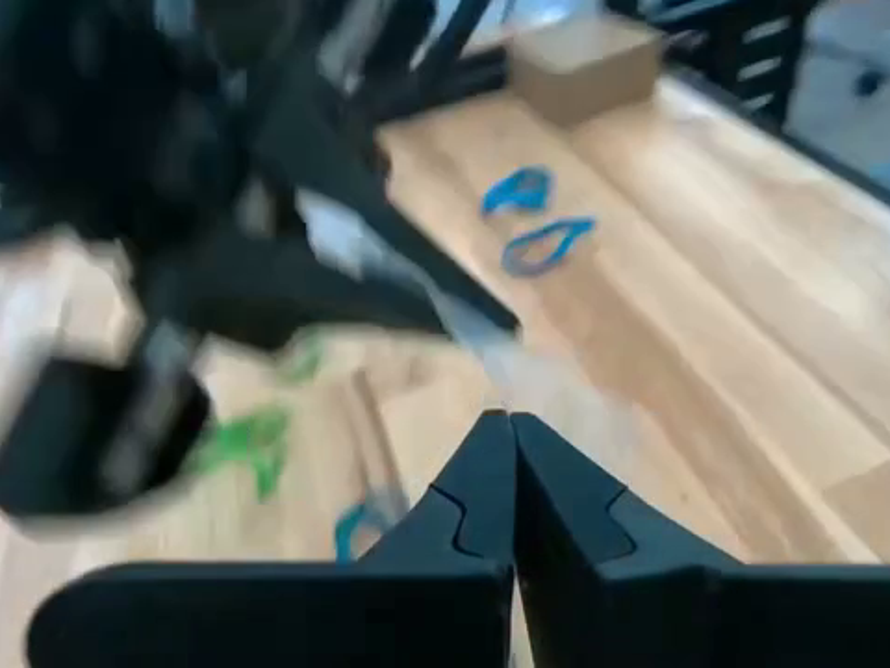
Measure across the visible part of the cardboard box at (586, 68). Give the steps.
Physical size ≈ 14.0 cm
Edge pixels: (513, 88), (660, 49)
Apparent size = √((660 − 513)² + (88 − 49)²) = 152 px
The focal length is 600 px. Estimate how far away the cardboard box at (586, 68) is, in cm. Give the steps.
Distance from the camera = focal length × physical size / apparent size = 600 × 14.0 / 152 = 55.3 cm
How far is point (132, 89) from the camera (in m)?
0.151
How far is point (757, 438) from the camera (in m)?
0.299
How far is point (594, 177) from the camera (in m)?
0.488
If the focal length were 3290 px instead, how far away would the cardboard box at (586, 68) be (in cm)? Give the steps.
Distance from the camera = focal length × physical size / apparent size = 3290 × 14.0 / 152 = 303.0 cm
